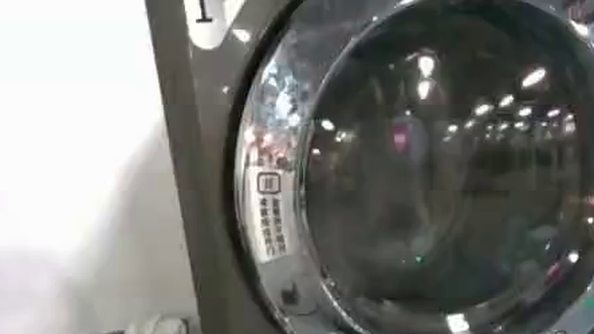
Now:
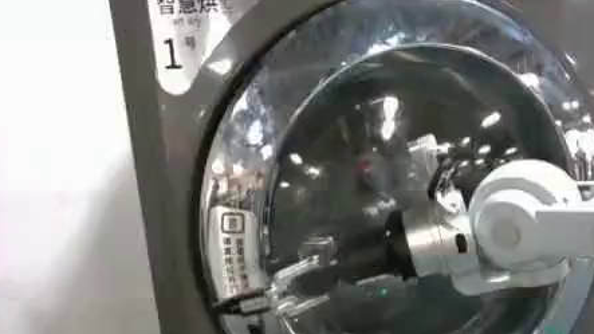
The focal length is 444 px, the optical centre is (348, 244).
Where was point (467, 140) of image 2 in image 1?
[507, 100]
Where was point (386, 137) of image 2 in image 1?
[422, 98]
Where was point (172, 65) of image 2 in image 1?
[203, 18]
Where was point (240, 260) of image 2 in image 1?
[277, 222]
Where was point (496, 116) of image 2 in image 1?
[541, 72]
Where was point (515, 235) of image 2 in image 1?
moved
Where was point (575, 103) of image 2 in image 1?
out of view
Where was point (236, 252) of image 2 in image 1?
[273, 213]
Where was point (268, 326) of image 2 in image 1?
[304, 292]
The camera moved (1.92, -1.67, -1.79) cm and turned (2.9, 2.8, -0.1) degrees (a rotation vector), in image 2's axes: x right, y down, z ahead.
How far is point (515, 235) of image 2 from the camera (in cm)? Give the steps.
Same point in image 1: it moved, so can't triangulate
Estimated depth ≈ 36.7 cm
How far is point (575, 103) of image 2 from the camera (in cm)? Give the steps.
Same point in image 1: out of view, so can't triangulate
Estimated depth ≈ 56.8 cm
